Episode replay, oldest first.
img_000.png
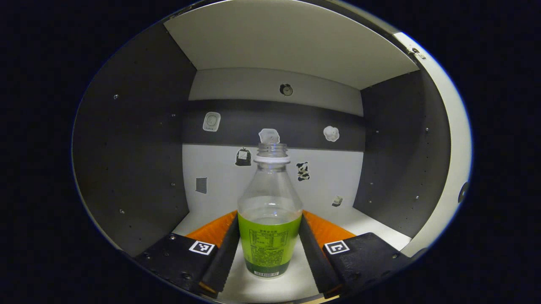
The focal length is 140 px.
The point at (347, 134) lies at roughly 31.7 cm from the camera.
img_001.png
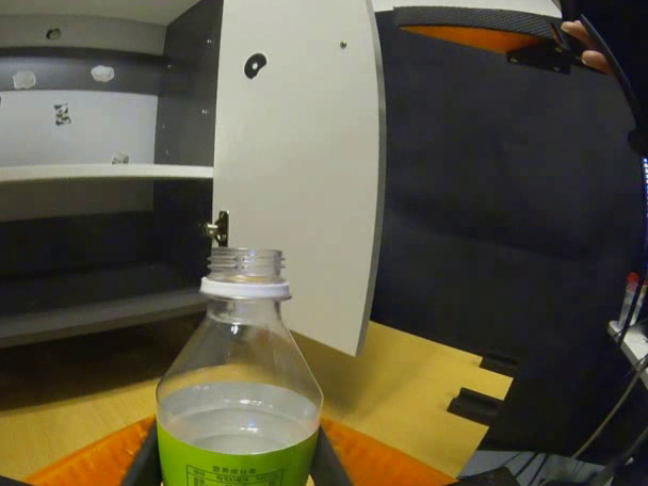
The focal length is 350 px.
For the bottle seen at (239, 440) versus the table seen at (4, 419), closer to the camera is the bottle.
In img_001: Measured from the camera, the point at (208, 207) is 45.5 cm away.
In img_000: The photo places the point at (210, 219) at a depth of 28.3 cm.
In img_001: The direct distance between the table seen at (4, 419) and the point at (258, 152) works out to 50.9 cm.
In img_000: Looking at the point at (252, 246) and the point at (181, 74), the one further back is the point at (181, 74).
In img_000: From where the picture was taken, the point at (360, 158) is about 33.2 cm away.
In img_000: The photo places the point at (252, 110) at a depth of 28.1 cm.
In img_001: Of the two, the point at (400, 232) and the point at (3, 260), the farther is the point at (400, 232).
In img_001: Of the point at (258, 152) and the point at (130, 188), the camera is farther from the point at (130, 188).
